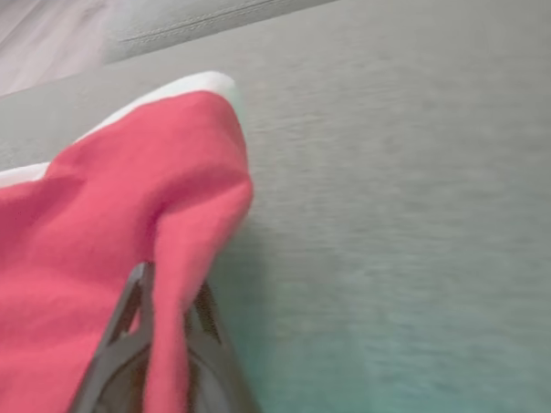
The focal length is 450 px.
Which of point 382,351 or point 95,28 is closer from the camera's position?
point 382,351

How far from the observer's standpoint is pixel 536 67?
0.20 meters

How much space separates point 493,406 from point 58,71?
5.119 ft

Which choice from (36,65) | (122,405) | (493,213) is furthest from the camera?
(36,65)

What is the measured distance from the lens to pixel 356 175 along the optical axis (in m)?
0.17

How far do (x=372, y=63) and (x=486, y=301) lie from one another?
132 millimetres

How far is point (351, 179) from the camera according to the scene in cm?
16.8

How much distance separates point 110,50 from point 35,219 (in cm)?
44.7

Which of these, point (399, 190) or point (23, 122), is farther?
point (23, 122)

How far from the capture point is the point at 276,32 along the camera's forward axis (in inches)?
11.16

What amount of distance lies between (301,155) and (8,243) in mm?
112

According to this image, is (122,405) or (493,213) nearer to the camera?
(122,405)

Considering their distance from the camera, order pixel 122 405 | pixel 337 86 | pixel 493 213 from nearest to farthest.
pixel 122 405 → pixel 493 213 → pixel 337 86

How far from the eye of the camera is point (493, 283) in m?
0.13

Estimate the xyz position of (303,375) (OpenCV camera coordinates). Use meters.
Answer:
(0.007, 0.044, 0.119)

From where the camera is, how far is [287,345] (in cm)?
12.6

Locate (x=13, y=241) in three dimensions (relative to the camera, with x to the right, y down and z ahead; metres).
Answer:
(-0.072, 0.009, 0.113)

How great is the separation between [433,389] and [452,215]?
56 millimetres

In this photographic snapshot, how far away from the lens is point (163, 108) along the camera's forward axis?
0.12 m

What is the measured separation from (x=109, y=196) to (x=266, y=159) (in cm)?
8.6

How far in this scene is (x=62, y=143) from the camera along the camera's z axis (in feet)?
0.74

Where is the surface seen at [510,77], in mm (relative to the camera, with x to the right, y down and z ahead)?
(87, -48, 199)

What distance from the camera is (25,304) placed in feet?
0.33
